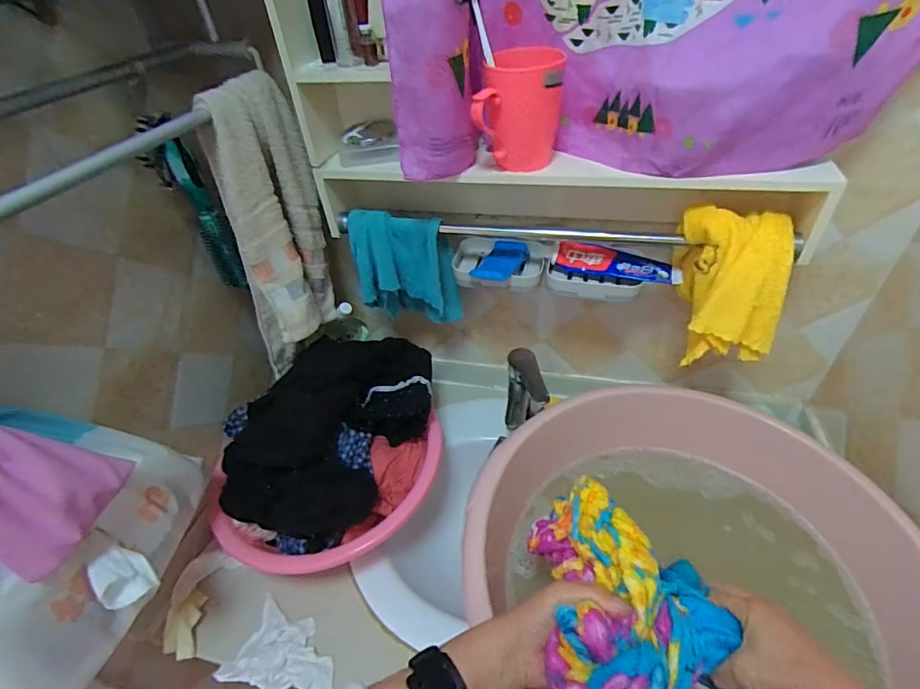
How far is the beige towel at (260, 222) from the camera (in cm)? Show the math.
Opposite edges: (232, 79), (311, 335)
Physical span ≈ 36.0 cm
Span in the image = sqrt((311 - 232)^2 + (335 - 79)^2) = 268 px
Focal length ≈ 470 px
Distance = focal length * physical span / span in the image = 470 * 36.0 / 268 = 63.1 cm
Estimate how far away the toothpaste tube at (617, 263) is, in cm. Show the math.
Opposite edges: (554, 255), (681, 273)
Physical span ≈ 17.2 cm
Span in the image = sqrt((681 - 554)^2 + (273 - 255)^2) = 128 px
Distance = focal length * physical span / span in the image = 470 * 17.2 / 128 = 63.2 cm
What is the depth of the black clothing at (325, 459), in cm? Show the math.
Opposite edges: (325, 335), (325, 549)
Physical span ≈ 31.2 cm
Span in the image = 549 - 335 = 214 px
Distance = focal length * physical span / span in the image = 470 * 31.2 / 214 = 68.5 cm
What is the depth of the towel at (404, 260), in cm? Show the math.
Opposite edges: (351, 253), (452, 253)
Physical span ≈ 15.2 cm
Span in the image = 452 - 351 = 101 px
Distance = focal length * physical span / span in the image = 470 * 15.2 / 101 = 70.7 cm
